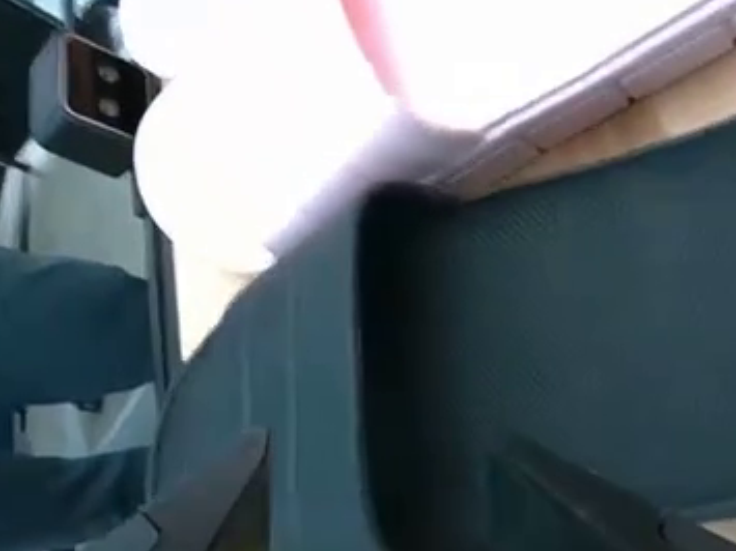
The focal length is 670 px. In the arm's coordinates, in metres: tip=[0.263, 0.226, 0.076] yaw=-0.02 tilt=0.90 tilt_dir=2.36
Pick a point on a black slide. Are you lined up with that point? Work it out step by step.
Black slide: pixel (683, 313)
Where the gripper would land if lowered vertically: (545, 463)
Gap right in the picture ≈ 0.033 m
Gap up in the picture ≈ 0.031 m
Picture right, in the arm's axes = (cos(yaw), sin(yaw)) = (cos(-0.02), sin(-0.02)) = (1.000, -0.020)
Picture up, in the arm's axes = (-sin(yaw), cos(yaw)) = (0.020, 1.000)
Move = gap right × picture right + gap up × picture up = 0.033 × (1.000, -0.020) + 0.031 × (0.020, 1.000) = (0.034, 0.030) m
Target = tip + move = (0.263, 0.226) + (0.034, 0.030) = (0.297, 0.256) m
Length of the move = √(0.034² + 0.030²) = 0.045 m
Lined up (within 0.02 m)? 0.045 ≥ 0.02, so no
